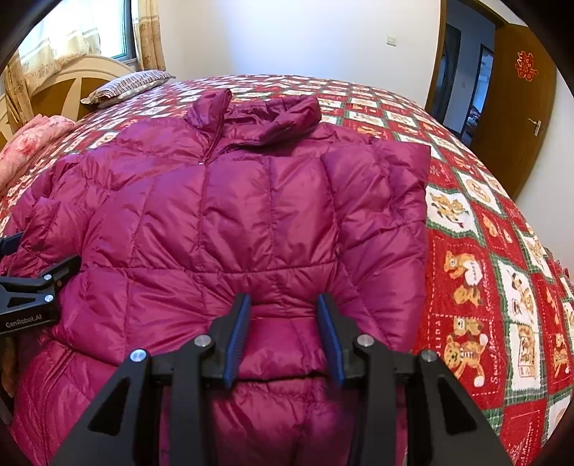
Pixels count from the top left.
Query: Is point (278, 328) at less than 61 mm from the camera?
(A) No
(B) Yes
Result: A
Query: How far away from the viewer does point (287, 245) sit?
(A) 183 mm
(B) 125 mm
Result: B
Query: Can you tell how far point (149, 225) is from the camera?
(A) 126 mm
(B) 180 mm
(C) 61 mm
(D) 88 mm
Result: A
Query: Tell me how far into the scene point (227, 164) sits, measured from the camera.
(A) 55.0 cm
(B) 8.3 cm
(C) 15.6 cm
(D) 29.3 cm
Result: C
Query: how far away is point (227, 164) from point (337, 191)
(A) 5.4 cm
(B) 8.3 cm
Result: B
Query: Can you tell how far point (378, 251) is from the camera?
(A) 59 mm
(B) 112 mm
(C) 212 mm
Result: B
